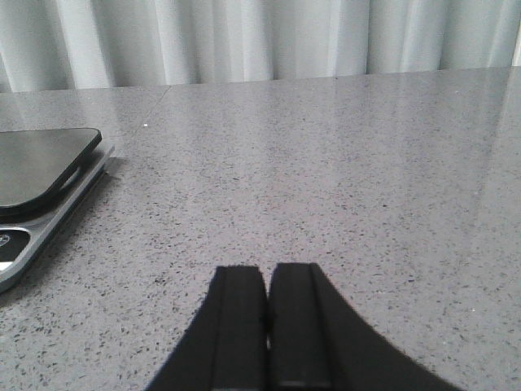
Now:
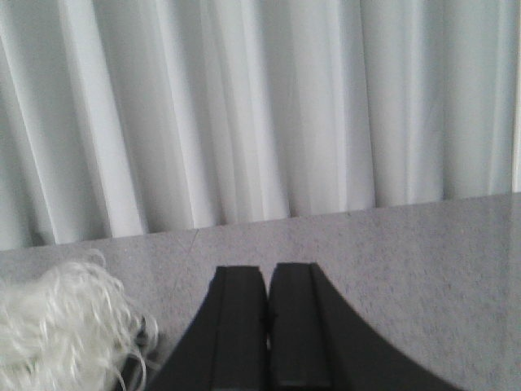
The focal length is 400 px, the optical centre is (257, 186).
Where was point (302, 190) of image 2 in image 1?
[288, 50]
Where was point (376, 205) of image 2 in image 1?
[367, 71]
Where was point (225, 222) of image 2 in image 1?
[200, 80]
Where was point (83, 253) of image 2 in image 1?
[42, 100]
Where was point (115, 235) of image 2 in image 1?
[78, 87]
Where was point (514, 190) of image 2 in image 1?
[514, 63]
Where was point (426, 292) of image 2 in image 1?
[413, 134]
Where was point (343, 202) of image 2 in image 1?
[331, 67]
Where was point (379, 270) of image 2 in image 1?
[364, 118]
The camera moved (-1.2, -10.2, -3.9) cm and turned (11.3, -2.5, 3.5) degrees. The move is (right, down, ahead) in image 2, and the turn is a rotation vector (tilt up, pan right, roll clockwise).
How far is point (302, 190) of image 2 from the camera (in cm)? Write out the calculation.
Same point in image 1: (288, 50)
Lens distortion: small
Corrected for the turn = (288, 50) rotated by (-11.3, 2.5, -3.5) degrees = (298, 131)
Parallax in y = 131 - 190 = -59 px
Pixels from centre = 131 - 186 = -55 px
Depth = (focal length · move down - pixels from centre · move ahead) / parallax = (400 · (-10.2) - (-55) · (-3.9)) / (-59) = (-4080 - 214.5) / (-59) = -4294.5 / (-59) = 72.8 cm
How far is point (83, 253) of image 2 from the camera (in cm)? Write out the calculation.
Same point in image 1: (42, 100)
Lens distortion: small
Corrected for the turn = (42, 100) rotated by (-11.3, 2.5, -3.5) degrees = (66, 193)
Parallax in y = 193 - 253 = -60 px
Pixels from centre = 193 - 186 = 7 px
Depth = (focal length · move down - pixels from centre · move ahead) / parallax = (400 · (-10.2) - 7 · (-3.9)) / (-60) = (-4080 - (-27.3)) / (-60) = -4052.7 / (-60) = 67.5 cm
